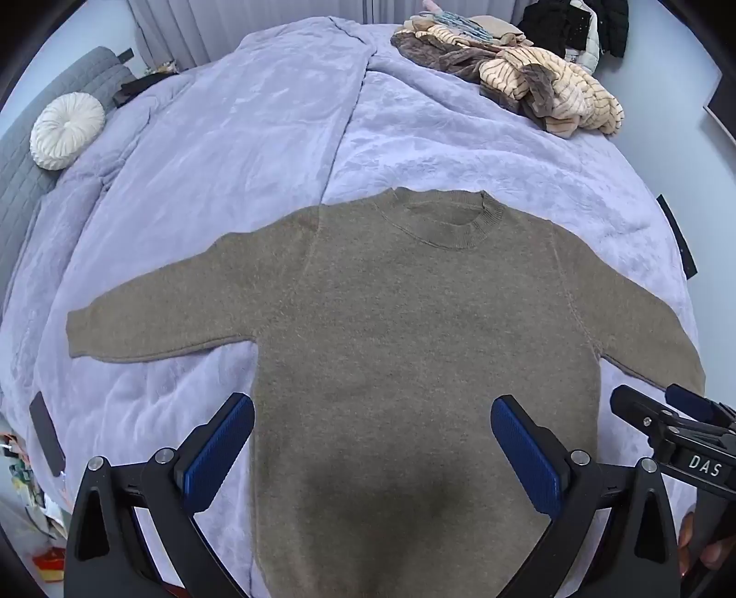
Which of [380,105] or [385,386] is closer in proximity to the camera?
[385,386]

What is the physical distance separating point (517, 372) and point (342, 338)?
19.2cm

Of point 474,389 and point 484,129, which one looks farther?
point 484,129

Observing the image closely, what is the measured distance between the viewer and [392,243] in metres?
0.326

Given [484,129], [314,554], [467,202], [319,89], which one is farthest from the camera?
[319,89]

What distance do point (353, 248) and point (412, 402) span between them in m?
0.183

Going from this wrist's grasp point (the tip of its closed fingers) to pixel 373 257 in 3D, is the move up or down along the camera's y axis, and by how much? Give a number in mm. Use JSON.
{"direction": "up", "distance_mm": 98}

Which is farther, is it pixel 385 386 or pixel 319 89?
pixel 319 89

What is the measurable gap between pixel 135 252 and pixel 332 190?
32.9 cm

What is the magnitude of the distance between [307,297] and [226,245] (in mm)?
141

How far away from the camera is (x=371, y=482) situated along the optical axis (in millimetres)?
239

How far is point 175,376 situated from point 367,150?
0.416 metres

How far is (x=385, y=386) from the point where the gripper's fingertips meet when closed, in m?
0.148

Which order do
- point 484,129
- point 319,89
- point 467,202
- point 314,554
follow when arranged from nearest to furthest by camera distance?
point 314,554 → point 467,202 → point 484,129 → point 319,89

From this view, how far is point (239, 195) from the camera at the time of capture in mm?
361

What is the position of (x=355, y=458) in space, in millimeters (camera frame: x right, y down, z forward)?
(-15, 140, 248)

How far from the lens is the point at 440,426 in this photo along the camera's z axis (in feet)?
0.842

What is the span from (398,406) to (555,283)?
0.828 ft

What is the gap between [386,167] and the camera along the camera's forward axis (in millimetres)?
366

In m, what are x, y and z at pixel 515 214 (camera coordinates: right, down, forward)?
(0.196, -0.133, 0.332)

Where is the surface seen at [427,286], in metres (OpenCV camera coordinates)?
(0.062, -0.029, 0.308)

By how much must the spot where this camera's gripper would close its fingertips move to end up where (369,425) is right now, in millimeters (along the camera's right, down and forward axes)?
(-1, 74, 129)

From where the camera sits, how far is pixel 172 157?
40.1 centimetres

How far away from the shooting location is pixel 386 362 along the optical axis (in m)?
0.281

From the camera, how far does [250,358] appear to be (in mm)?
283

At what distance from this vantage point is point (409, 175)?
0.363 metres

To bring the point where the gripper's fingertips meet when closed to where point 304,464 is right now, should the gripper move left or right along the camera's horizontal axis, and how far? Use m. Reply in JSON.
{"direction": "left", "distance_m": 0.065}
